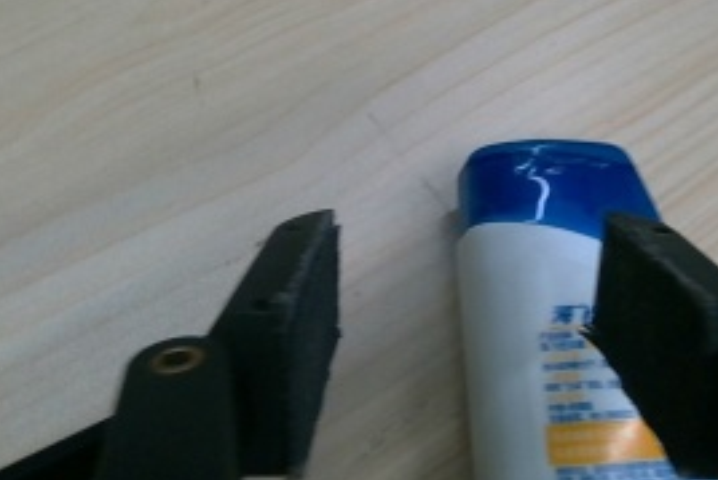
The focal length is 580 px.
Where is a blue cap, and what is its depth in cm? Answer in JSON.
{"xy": [550, 183], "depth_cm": 13.4}
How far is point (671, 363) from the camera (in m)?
0.077
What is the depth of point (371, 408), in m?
0.143
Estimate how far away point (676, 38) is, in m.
0.196
